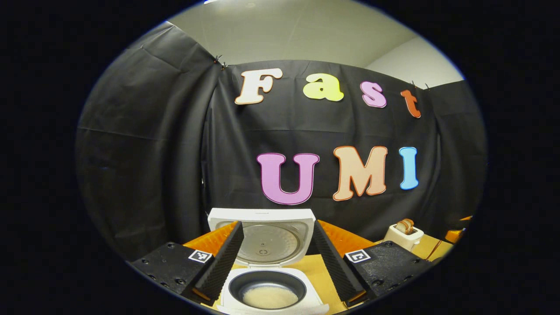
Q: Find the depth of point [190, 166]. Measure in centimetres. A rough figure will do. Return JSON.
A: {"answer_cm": 56}
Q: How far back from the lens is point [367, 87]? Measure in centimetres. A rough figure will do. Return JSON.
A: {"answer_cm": 65}
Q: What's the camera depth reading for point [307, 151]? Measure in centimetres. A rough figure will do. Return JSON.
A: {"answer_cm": 64}
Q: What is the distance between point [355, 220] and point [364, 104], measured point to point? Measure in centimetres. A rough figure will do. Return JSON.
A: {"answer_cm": 73}
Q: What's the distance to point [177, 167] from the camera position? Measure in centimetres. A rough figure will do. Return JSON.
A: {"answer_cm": 50}
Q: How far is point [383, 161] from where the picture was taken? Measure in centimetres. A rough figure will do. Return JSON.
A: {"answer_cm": 58}
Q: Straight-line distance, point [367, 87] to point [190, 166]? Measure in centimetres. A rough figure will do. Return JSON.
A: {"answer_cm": 114}
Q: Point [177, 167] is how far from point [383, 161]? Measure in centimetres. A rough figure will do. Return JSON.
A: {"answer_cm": 100}
